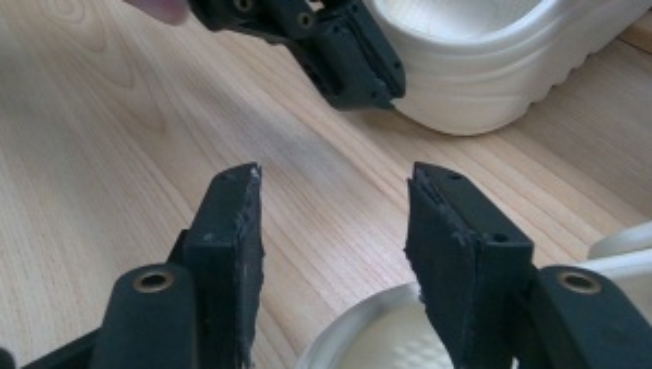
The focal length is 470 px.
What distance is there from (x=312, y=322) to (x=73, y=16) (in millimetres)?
238

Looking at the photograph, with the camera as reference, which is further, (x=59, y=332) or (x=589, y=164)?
(x=589, y=164)

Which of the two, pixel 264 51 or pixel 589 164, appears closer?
pixel 589 164

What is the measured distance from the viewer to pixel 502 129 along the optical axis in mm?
223

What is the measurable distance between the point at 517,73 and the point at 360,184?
0.252 feet

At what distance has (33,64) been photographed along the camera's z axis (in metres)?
0.249

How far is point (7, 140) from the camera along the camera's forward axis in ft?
0.709

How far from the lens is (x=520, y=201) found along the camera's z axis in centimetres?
19.9

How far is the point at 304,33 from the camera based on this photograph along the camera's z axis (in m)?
0.158

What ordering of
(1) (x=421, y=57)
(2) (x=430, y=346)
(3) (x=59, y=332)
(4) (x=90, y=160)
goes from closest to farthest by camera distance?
(2) (x=430, y=346), (3) (x=59, y=332), (1) (x=421, y=57), (4) (x=90, y=160)

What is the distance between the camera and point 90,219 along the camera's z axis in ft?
0.625

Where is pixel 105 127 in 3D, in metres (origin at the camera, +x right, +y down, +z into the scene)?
(-0.106, -0.027, 0.221)

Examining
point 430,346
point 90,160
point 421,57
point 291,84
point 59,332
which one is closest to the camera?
point 430,346

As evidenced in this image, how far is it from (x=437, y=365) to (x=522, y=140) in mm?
126

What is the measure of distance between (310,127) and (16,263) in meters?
0.136

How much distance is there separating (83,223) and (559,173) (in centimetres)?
20.1

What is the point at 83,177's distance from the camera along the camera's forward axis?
203 mm

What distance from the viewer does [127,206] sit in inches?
7.66

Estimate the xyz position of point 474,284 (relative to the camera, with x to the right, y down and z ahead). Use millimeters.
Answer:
(23, 16, 77)

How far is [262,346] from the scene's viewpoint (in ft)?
0.529

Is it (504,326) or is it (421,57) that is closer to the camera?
(504,326)

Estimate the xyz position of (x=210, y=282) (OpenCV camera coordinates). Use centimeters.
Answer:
(-1.8, 1.5, 7.3)

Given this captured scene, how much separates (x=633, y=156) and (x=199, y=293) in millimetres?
211
